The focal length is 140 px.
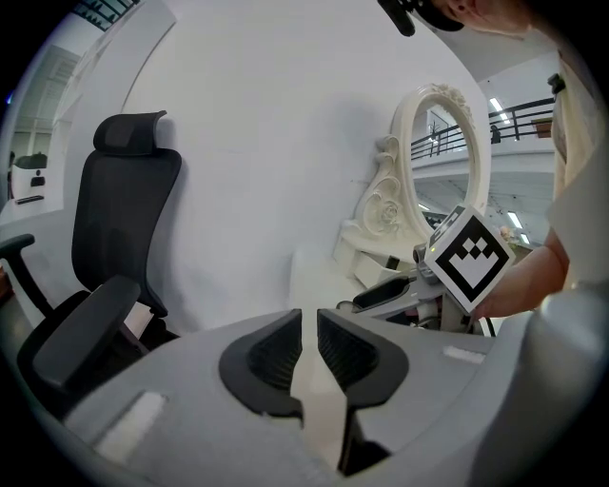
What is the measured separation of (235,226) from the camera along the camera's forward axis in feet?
1.407

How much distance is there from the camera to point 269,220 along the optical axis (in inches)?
16.97

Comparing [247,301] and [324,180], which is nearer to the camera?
[324,180]

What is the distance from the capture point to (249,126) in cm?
35.2

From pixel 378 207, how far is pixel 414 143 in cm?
531.8

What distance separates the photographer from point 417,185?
3477 millimetres

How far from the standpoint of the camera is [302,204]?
1.393 feet

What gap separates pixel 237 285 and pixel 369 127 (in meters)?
0.708

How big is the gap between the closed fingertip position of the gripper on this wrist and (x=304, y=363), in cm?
7.6

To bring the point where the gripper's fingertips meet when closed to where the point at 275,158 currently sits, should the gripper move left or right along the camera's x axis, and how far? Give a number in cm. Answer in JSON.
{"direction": "left", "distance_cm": 10.1}

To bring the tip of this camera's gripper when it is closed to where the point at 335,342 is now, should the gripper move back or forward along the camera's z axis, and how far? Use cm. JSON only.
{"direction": "back", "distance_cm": 3.3}

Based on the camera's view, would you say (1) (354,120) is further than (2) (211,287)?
No

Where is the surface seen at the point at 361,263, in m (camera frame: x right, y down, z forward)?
(0.124, 0.054, 0.317)

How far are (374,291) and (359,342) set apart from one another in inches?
6.48

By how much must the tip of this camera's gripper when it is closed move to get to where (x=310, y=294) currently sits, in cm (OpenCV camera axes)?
(-0.1, 4.3, 13.7)

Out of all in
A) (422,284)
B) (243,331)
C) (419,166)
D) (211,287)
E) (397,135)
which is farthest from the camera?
(419,166)

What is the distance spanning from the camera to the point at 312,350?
0.142 meters

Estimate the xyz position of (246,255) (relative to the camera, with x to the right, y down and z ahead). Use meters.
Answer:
(-0.199, 0.050, 0.456)

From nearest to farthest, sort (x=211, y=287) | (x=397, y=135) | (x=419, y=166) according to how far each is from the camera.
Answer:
(x=397, y=135) → (x=211, y=287) → (x=419, y=166)

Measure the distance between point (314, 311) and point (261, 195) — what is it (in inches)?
13.84

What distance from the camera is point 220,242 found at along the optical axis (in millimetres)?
438

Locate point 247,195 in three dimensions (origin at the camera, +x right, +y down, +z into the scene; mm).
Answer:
(-179, -137, 407)

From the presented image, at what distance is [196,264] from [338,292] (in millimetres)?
505

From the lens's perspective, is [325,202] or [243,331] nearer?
[243,331]

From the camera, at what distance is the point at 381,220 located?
0.404 meters

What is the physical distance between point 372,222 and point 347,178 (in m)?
0.154

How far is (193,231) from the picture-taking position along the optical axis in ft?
1.381
